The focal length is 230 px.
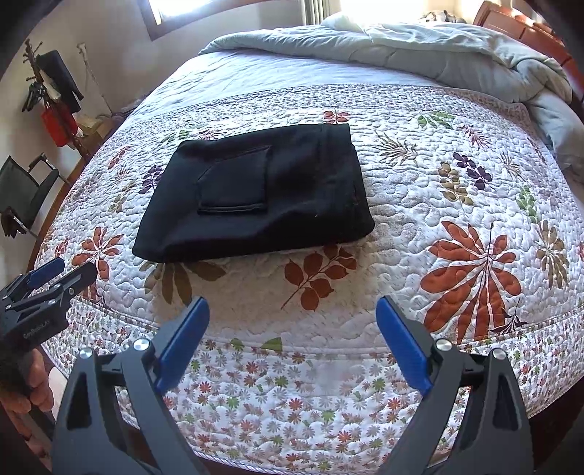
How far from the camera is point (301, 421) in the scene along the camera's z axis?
0.558ft

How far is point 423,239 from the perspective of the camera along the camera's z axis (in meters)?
0.239

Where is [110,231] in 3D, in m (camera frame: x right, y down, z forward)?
(-0.342, -0.018, 0.316)

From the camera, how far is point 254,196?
0.252 m

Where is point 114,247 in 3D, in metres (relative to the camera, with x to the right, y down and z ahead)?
(-0.308, 0.012, 0.296)

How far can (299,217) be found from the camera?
217 mm

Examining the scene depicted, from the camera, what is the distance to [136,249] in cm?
23.4

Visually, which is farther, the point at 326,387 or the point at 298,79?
the point at 298,79

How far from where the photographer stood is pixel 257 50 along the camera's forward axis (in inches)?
33.51

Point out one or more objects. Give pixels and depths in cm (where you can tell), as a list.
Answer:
- grey duvet (420, 51)
- black pants (256, 197): 25.1 cm
- leaf-patterned quilt (420, 227): 24.7 cm

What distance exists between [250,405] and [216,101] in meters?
0.728

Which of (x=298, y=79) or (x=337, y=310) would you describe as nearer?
(x=337, y=310)

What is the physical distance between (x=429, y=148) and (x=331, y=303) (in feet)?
1.048

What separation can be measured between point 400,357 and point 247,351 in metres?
0.173

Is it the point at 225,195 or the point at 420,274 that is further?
the point at 225,195

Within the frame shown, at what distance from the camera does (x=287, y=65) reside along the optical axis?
682mm

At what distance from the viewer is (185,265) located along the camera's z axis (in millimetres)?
271

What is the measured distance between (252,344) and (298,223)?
0.441 feet
